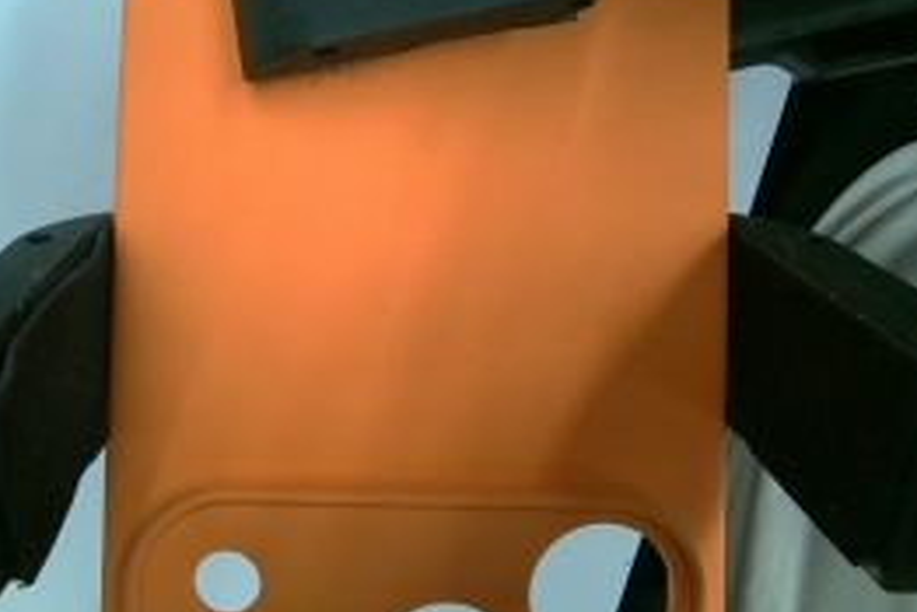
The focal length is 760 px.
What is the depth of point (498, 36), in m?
0.089
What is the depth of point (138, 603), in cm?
9.2
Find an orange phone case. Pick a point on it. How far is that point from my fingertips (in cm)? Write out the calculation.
Where the fingertips would meet: pixel (436, 302), depth: about 11.2 cm
Orange phone case: pixel (421, 299), depth: about 9.2 cm
Forward = object depth - fingertip depth = 9.2 - 11.2 = -2.0 cm
Right of the fingertips: about -0.4 cm
Down from the fingertips: about -0.2 cm
Distance = sqrt(forward^2 + right^2 + down^2) = sqrt((-2.0)^2 + (-0.4)^2 + (-0.2)^2) = 2.0 cm
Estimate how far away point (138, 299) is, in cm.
9.3
